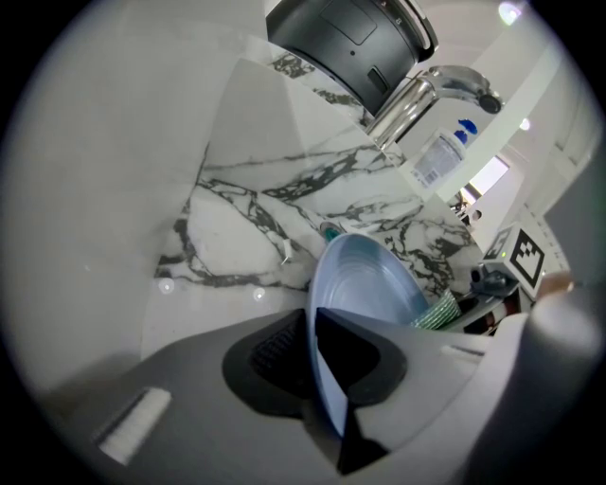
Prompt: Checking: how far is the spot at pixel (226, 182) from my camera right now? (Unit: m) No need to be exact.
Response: approximately 0.15 m

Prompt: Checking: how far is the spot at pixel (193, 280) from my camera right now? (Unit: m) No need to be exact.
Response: approximately 0.08 m

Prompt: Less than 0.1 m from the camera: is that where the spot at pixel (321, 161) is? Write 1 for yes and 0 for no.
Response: 0

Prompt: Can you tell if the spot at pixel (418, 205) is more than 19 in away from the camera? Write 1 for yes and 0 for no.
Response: 0

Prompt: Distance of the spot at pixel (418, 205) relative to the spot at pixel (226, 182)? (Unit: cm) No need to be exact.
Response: approximately 35 cm

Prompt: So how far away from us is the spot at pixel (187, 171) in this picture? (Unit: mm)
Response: approximately 101 mm

